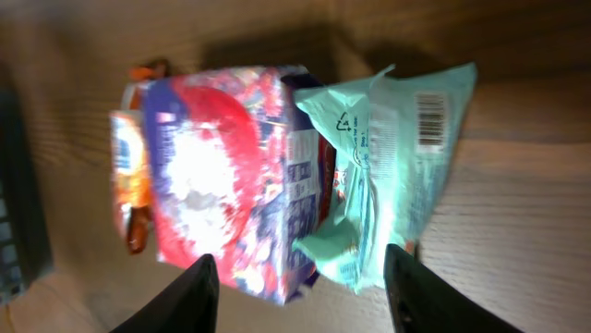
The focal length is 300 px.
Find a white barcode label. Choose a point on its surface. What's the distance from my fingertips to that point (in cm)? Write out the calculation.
Where the fingertips would meet: at (292, 275), depth ≈ 9.5 cm
White barcode label: at (429, 101), depth ≈ 13.1 cm
Forward = object depth - fingertip depth = 13.1 - 9.5 = 3.6 cm
Right of the fingertips ≈ 6.0 cm
Down from the fingertips ≈ -6.3 cm
Distance = √(forward² + right² + down²) = √(3.6² + 6.0² + (-6.3)²) = 9.4 cm
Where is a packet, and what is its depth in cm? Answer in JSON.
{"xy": [386, 118], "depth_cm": 12.8}
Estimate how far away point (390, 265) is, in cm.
8.7
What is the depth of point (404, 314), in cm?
8.1
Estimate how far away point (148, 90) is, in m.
0.196
